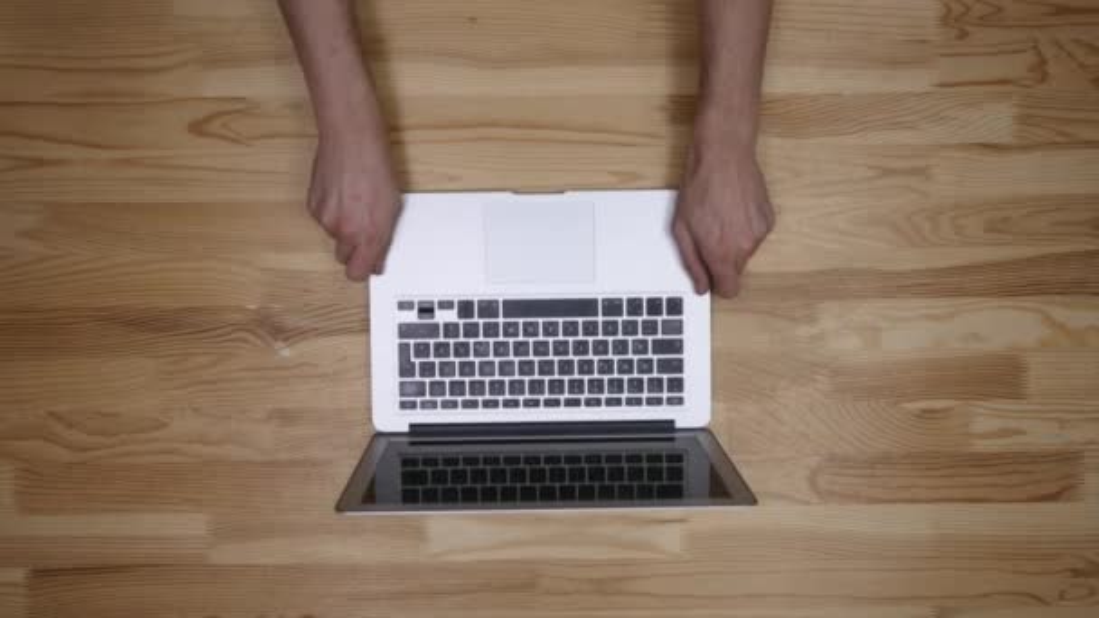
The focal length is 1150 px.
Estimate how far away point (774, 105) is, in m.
1.124
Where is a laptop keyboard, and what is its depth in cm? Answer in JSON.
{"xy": [539, 355], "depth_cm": 109.2}
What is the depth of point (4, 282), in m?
1.131
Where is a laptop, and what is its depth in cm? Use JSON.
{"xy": [539, 360], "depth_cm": 109.2}
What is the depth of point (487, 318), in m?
1.091
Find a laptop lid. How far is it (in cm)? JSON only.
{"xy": [543, 468], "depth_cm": 103.4}
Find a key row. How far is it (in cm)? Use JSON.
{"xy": [544, 403], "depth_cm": 109.0}
